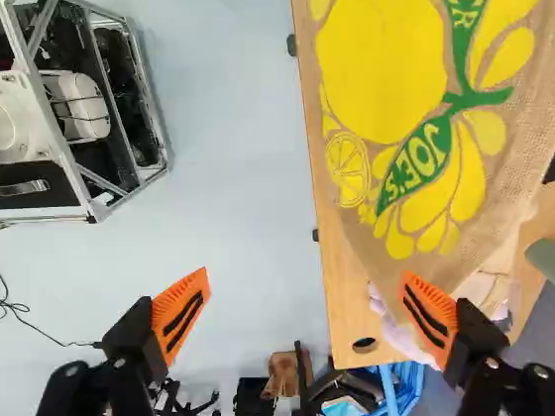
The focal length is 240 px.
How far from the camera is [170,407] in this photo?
1.89m

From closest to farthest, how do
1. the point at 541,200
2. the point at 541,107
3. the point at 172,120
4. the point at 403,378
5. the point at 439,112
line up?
the point at 541,107
the point at 439,112
the point at 541,200
the point at 172,120
the point at 403,378

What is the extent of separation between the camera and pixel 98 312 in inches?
64.05

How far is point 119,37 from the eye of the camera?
2.854 feet

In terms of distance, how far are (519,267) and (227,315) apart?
1.57m

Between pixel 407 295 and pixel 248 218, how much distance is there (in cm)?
118.9

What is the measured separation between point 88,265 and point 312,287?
1.32m

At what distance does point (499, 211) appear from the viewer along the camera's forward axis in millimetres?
168

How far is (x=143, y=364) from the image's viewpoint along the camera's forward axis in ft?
0.27

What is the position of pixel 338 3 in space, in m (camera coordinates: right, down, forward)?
(0.072, -0.239, 0.287)

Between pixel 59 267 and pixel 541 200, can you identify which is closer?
pixel 541 200

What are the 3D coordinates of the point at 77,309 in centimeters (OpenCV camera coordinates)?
(-129.1, 66.3, 161.7)

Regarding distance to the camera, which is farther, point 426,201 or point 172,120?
point 172,120

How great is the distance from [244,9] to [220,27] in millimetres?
105

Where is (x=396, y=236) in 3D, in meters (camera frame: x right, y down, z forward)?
(0.140, 0.033, 0.265)

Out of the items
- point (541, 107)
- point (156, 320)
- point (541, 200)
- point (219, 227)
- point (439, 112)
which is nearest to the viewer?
point (156, 320)

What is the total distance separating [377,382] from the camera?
1.24m

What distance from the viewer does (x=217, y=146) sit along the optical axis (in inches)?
44.02

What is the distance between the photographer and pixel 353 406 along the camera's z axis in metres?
1.19

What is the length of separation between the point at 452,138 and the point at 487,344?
0.19 metres

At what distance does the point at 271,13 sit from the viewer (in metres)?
0.90

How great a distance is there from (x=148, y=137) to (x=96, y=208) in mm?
454

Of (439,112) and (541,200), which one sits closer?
(439,112)
